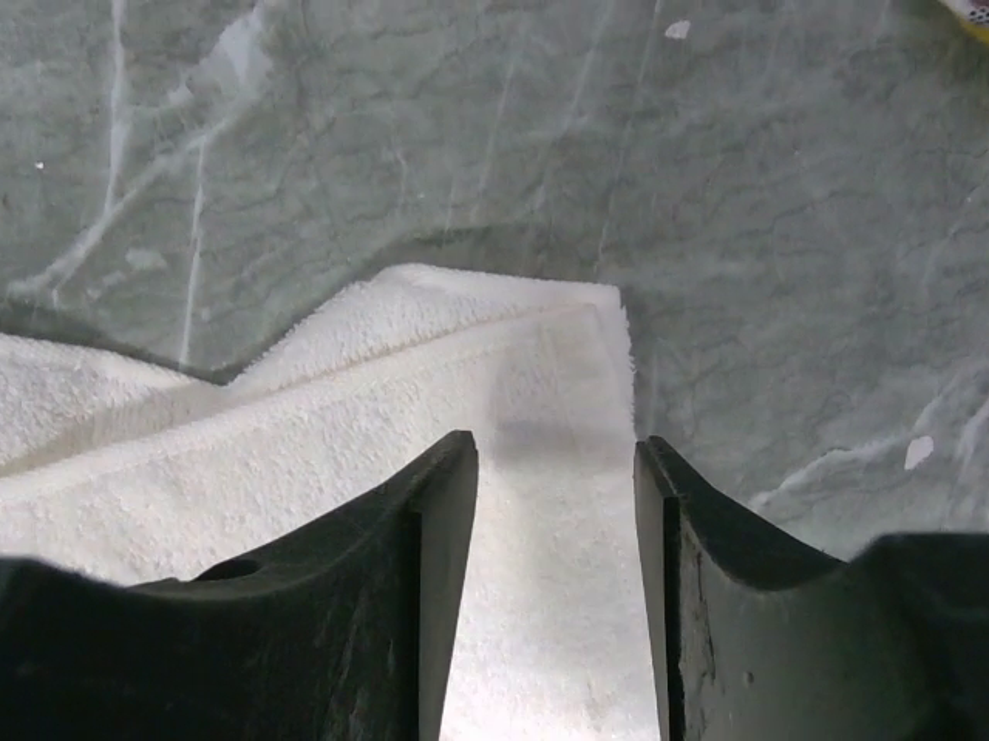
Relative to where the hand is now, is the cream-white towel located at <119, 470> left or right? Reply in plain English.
The side of the gripper that the cream-white towel located at <119, 470> is on is the left.
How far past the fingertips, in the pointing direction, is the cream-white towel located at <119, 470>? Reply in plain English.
Along the gripper's pointing direction, the cream-white towel located at <119, 470> lies ahead of the fingertips by 8 millimeters.
